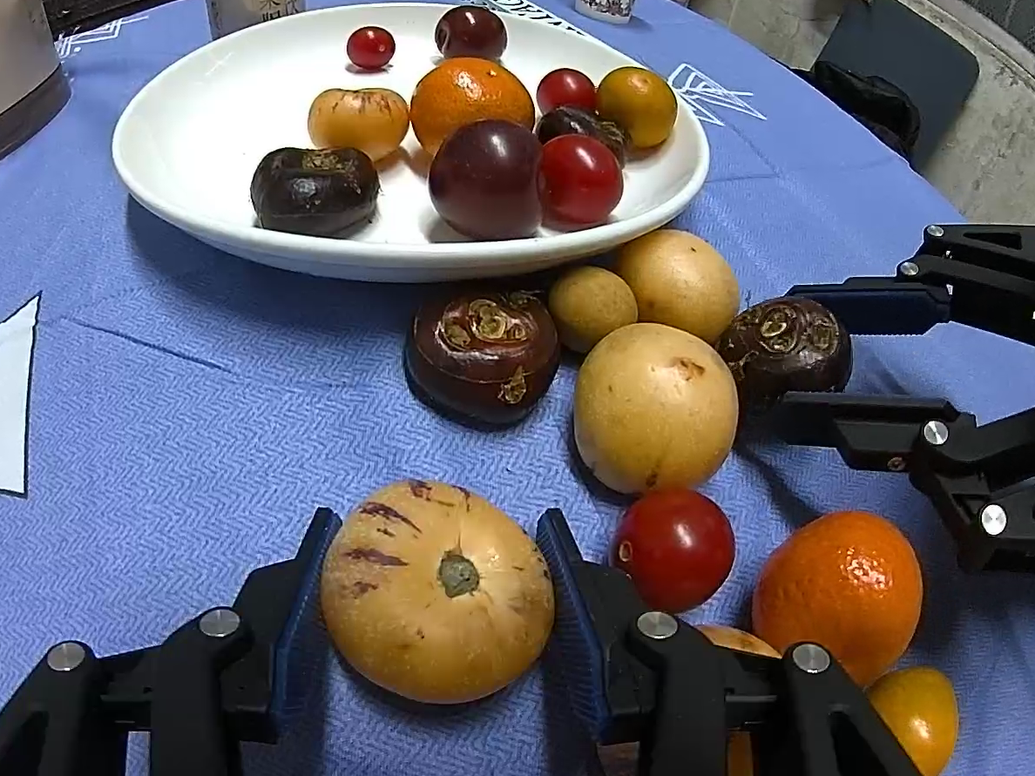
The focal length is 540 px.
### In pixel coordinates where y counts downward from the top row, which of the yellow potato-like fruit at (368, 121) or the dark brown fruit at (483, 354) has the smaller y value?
The yellow potato-like fruit.

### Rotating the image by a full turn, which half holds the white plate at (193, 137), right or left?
Left.

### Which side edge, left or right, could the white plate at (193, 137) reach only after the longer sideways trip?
Right.

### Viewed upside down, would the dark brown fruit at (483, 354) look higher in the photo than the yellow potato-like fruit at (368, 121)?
Yes.

